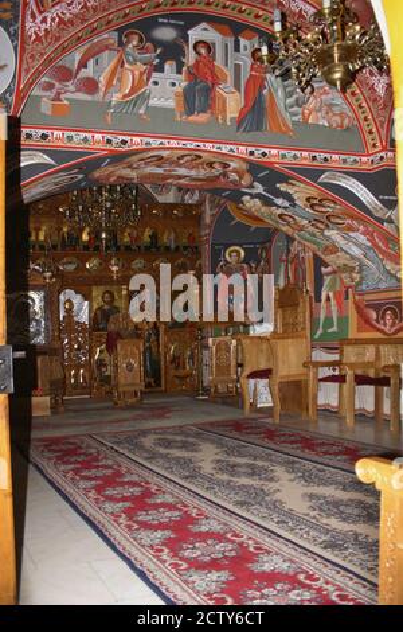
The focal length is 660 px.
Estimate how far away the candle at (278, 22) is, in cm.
466.4
